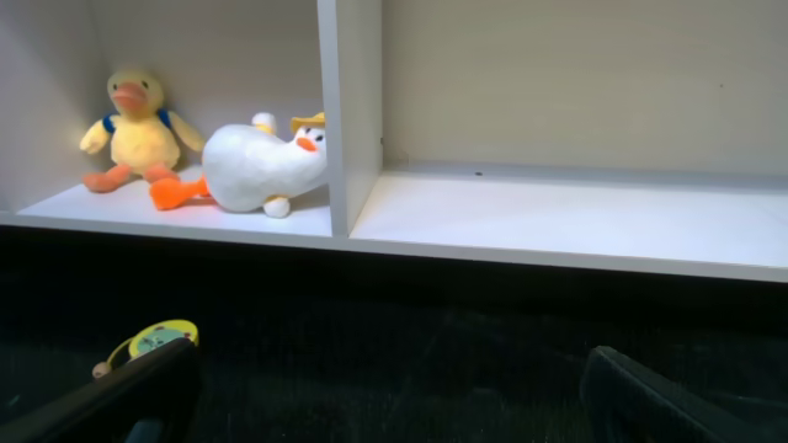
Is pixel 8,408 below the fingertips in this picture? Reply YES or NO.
YES
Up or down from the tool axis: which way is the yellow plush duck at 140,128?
down
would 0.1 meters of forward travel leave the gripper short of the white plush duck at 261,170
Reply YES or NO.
YES
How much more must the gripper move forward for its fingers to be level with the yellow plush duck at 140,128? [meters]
0.337 meters
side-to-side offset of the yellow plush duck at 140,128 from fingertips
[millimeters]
268 millimeters to the left
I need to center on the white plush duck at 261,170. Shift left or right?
left
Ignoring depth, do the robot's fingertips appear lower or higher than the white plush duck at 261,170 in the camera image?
lower
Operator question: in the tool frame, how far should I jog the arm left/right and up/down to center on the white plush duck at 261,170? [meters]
0.113 meters to the left; 0.045 meters down
